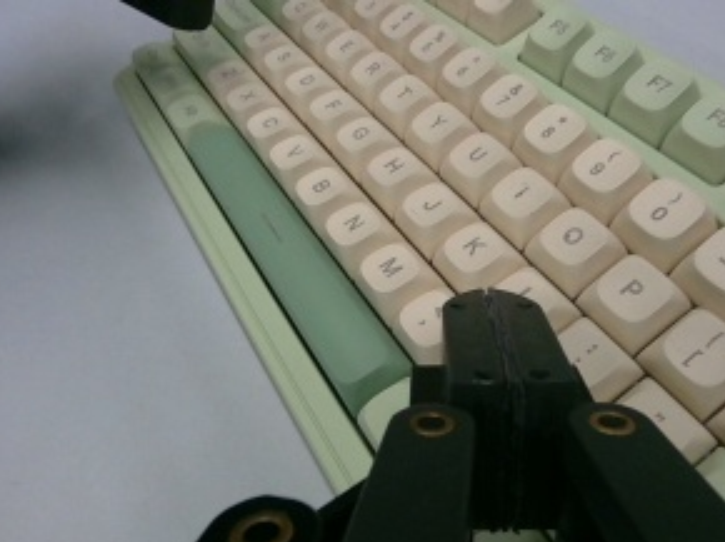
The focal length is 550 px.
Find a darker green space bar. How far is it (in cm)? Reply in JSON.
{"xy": [363, 363], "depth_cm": 12.1}
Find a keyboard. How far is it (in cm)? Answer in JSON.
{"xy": [416, 153], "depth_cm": 15.7}
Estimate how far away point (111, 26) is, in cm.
29.2
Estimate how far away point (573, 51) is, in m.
0.153
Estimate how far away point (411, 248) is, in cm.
13.7
